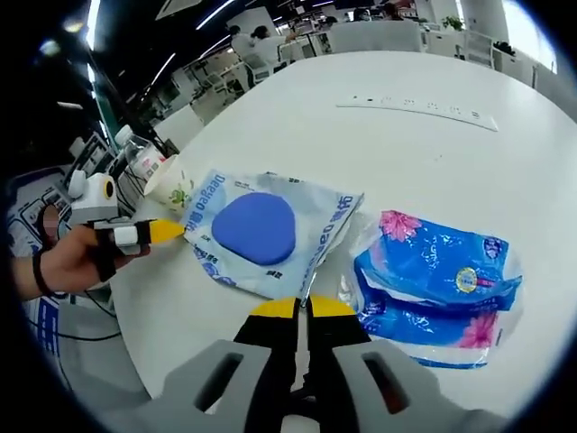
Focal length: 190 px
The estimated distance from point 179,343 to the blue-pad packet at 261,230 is 17 cm.
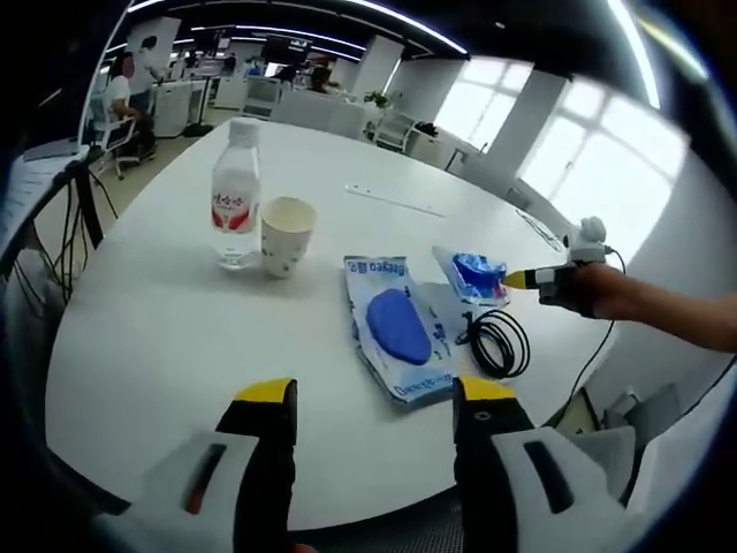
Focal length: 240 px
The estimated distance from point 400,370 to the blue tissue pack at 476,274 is 17 cm.
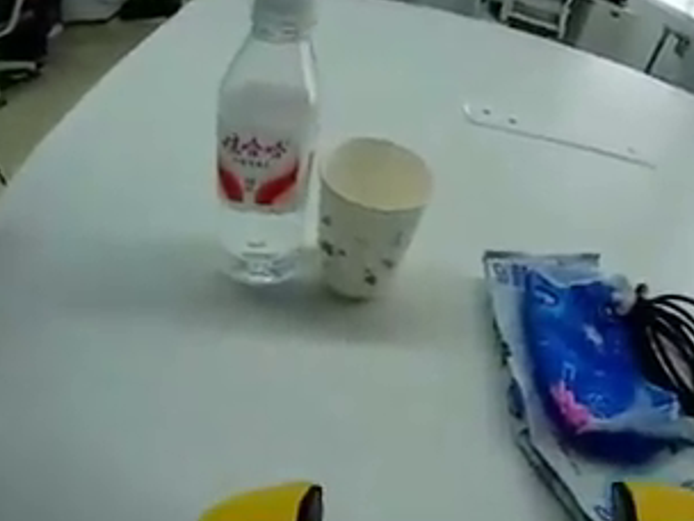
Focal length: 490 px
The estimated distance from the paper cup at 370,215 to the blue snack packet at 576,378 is 15 cm.
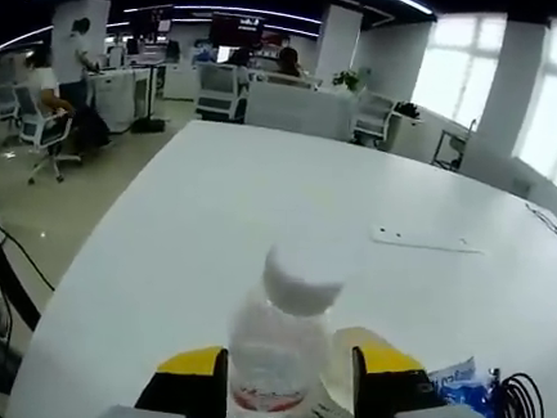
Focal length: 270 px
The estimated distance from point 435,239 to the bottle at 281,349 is 49 cm.
